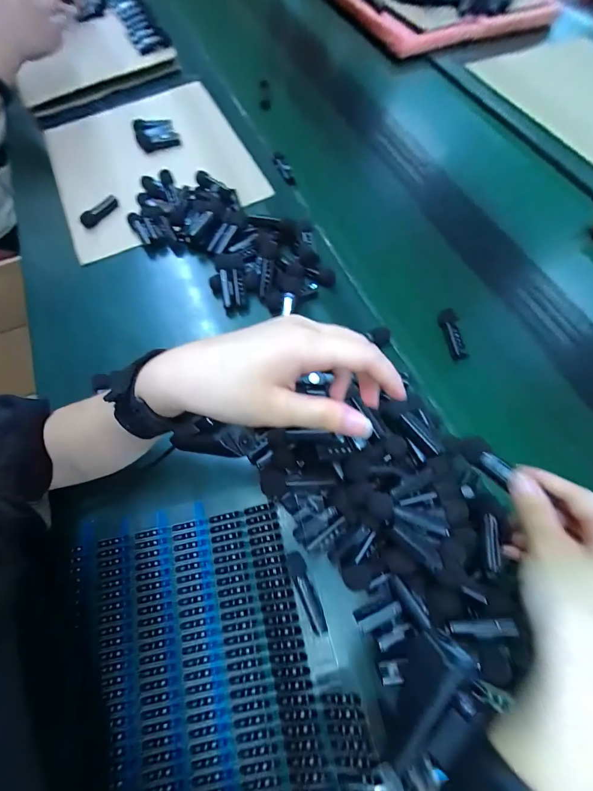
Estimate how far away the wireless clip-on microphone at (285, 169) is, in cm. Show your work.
Opposite edges: (274, 153), (294, 185)
Real size parallel to the image plane ≈ 6.0 cm
Apparent size = sqrt((294 - 274)^2 + (185 - 153)^2) = 38 px
Focal length ≈ 340 px
Distance from the camera = focal length * real size / apparent size = 340 * 6.0 / 38 = 53.7 cm
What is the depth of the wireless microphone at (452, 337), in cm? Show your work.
Opposite edges: (443, 309), (463, 359)
Real size parallel to the image plane ≈ 6.3 cm
Apparent size = sqrt((463 - 443)^2 + (359 - 309)^2) = 54 px
Distance from the camera = focal length * real size / apparent size = 340 * 6.3 / 54 = 39.7 cm
